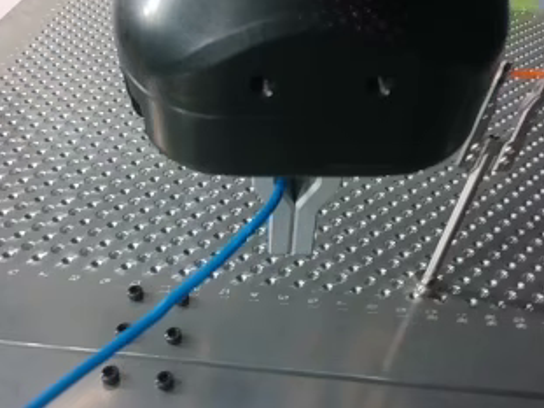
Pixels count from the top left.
Seen from the camera, the bolted plate @ (x=362, y=328) lies at a depth of 344 millimeters.
Looking at the surface at (x=6, y=218) and the thin post @ (x=462, y=209), the camera sits closer to the thin post @ (x=462, y=209).
The surface at (x=216, y=205) lies at roughly 422 millimeters from the camera.
Depth comparison of the surface at (x=247, y=202) and the surface at (x=91, y=372): the farther is the surface at (x=247, y=202).
The distance between the lens and the surface at (x=151, y=223) is 401 millimeters.
